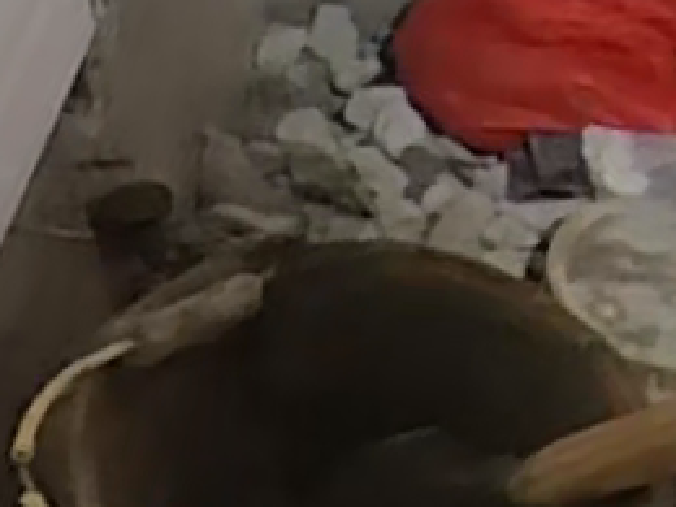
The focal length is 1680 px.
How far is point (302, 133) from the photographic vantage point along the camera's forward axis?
4.601 feet

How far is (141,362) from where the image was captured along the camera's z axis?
81.4 cm

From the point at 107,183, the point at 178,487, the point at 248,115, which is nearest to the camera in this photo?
the point at 178,487

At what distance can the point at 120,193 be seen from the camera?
1.134 metres

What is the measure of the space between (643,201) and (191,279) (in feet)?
1.757

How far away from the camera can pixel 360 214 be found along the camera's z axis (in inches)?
52.91

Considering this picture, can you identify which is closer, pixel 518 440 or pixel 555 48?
pixel 518 440

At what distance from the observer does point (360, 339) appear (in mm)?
885

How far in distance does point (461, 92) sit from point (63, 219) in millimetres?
397

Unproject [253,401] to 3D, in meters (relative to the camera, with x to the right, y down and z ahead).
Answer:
(-0.043, 0.076, 0.868)

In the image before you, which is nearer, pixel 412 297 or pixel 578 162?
pixel 412 297

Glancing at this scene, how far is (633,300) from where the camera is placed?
1.189m

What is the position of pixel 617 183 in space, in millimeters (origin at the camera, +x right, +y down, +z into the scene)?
(221, -56, 1317)

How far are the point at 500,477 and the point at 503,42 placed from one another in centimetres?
53.6

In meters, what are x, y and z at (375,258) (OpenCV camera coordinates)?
(0.020, 0.003, 0.893)

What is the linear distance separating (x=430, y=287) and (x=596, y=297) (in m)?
0.315

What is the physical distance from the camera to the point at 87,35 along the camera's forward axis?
3.353 feet

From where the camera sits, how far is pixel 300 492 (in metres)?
0.892

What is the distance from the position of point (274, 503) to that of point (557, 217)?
0.485 m

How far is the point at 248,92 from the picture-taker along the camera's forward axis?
5.075 ft

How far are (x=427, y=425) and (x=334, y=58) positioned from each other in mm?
717

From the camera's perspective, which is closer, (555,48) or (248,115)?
(555,48)

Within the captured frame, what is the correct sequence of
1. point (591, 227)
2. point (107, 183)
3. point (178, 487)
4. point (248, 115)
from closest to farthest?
point (178, 487), point (107, 183), point (591, 227), point (248, 115)
